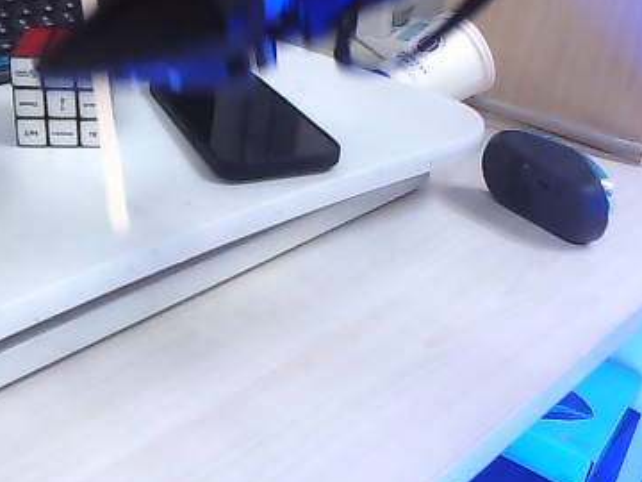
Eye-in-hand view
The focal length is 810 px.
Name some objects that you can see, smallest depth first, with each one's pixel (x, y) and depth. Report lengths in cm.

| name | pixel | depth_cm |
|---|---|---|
| rubik's cube | [49, 111] | 48.5 |
| black smartphone | [243, 129] | 50.6 |
| black computer mouse | [546, 181] | 52.6 |

